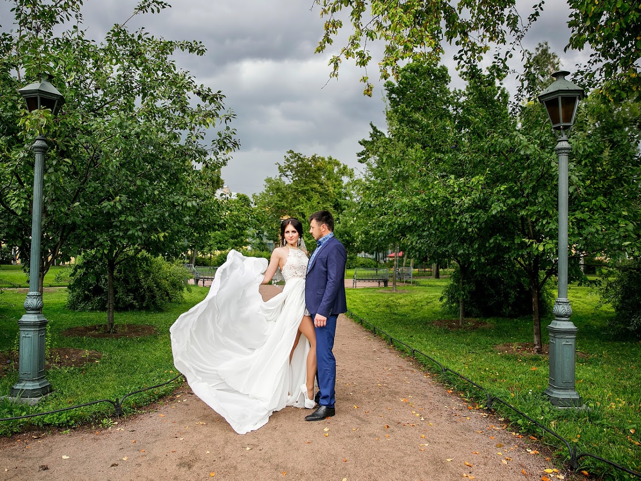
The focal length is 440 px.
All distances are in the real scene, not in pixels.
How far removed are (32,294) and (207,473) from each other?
339 centimetres

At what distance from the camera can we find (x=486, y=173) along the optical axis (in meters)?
8.58

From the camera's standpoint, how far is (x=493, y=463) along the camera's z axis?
12.9 ft

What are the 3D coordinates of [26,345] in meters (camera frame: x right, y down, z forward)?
(-3.57, 1.28, 5.25)

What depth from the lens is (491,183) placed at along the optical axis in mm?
8825

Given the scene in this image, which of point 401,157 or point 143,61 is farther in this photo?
point 401,157

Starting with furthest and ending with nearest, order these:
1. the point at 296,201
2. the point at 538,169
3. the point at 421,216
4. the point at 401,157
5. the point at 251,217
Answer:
the point at 296,201
the point at 251,217
the point at 401,157
the point at 421,216
the point at 538,169

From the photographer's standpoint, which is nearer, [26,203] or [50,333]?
[26,203]

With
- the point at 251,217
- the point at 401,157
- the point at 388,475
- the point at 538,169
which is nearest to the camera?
the point at 388,475

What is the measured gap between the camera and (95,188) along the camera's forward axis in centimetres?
724

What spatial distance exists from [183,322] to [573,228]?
6.38m

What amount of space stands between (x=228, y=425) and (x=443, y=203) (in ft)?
19.8

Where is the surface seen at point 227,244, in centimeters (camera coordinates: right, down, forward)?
(-792, 35, 3725)

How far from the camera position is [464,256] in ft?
34.0

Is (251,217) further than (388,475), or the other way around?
(251,217)

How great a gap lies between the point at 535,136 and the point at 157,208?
7.12 metres

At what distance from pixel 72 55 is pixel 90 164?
2111 mm

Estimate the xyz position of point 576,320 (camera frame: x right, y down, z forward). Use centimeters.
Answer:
(771, 242, 1363)

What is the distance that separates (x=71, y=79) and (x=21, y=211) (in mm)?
2881

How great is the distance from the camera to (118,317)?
1346cm

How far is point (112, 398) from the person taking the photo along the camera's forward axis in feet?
17.4

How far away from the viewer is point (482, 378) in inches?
266

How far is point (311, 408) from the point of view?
5.25 m
